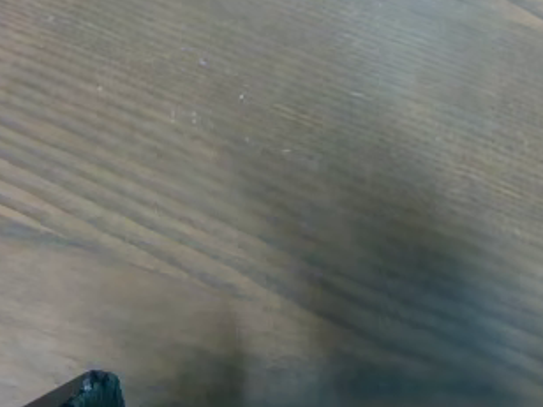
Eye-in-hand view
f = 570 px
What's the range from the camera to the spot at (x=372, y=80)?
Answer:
About 24.6 centimeters
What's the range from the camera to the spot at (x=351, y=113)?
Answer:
About 23.7 centimeters
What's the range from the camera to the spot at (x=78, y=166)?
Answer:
About 22.3 centimeters
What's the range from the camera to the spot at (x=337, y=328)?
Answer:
About 19.3 centimeters
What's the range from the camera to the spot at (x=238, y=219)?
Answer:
About 21.3 centimeters
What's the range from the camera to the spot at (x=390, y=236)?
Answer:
About 20.9 centimeters
